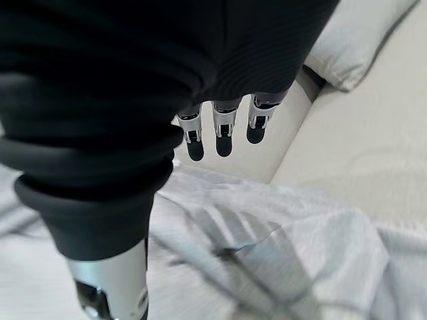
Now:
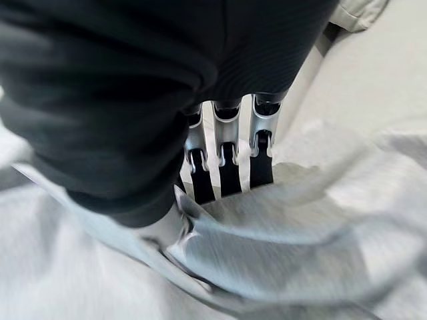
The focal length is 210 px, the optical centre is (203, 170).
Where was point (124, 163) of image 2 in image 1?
on the gripper
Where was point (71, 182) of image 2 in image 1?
on the gripper
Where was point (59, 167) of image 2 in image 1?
on the gripper
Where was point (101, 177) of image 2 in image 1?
on the gripper
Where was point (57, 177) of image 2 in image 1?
on the gripper
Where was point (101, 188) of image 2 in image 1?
on the gripper
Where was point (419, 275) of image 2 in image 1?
out of view
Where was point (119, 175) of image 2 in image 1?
on the gripper
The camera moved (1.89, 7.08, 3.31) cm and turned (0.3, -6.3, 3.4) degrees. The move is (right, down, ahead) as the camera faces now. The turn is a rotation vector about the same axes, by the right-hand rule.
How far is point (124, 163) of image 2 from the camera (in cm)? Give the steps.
In image 1: it moves with the camera, so can't triangulate
Depth ~ 6.2 cm
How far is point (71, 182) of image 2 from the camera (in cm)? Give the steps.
In image 1: it moves with the camera, so can't triangulate
Depth ~ 6.7 cm
